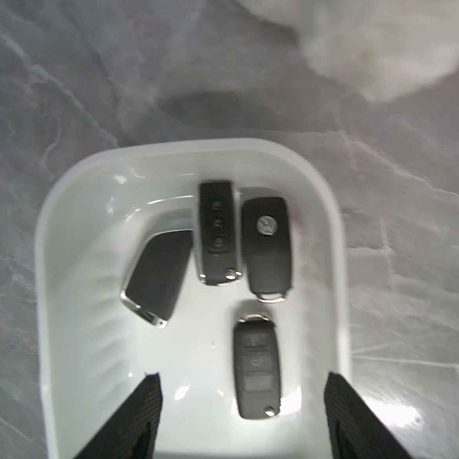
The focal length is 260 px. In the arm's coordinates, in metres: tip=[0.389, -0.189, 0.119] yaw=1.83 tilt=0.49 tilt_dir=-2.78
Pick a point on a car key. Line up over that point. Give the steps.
Car key: at (257, 353)
Where the gripper would land: (256, 314)
Offset right in the image ~ 0.001 m
Offset up in the image ~ -0.023 m
Image right, in the arm's axes = (cos(yaw), sin(yaw)) = (cos(1.83), sin(1.83)) = (-0.256, 0.967)
Image up, in the arm's axes = (-sin(yaw), cos(yaw)) = (-0.967, -0.256)
Move = offset right * image right + offset up * image up = 0.001 * (-0.256, 0.967) + (-0.023) * (-0.967, -0.256) = (0.022, 0.007) m
New position = tip + move = (0.389, -0.189) + (0.022, 0.007) = (0.411, -0.182) m
Distance to move = sqrt(0.022**2 + 0.007**2) = 0.023 m
Lined up to begin with (within 0.02 m)? 0.023 >= 0.02, so no
